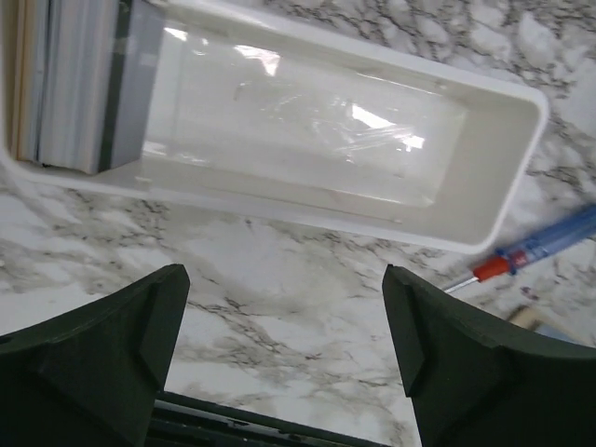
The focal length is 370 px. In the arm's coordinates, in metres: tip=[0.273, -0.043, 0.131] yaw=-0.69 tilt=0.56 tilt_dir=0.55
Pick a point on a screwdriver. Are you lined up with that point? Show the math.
Screwdriver: at (578, 227)
Where the gripper would land: (258, 199)
Gap right in the picture ≈ 0.254 m
Gap up in the picture ≈ -0.031 m
Picture right, in the arm's axes = (cos(yaw), sin(yaw)) = (cos(-0.69), sin(-0.69)) = (0.771, -0.637)
Picture up, in the arm's axes = (-sin(yaw), cos(yaw)) = (0.637, 0.771)
Move = gap right * picture right + gap up * picture up = 0.254 * (0.771, -0.637) + (-0.031) * (0.637, 0.771) = (0.176, -0.186) m
New position = tip + move = (0.273, -0.043) + (0.176, -0.186) = (0.449, -0.229) m
Distance to move = sqrt(0.176^2 + (-0.186)^2) = 0.256 m
Lined up (within 0.02 m)? 0.256 >= 0.02, so no
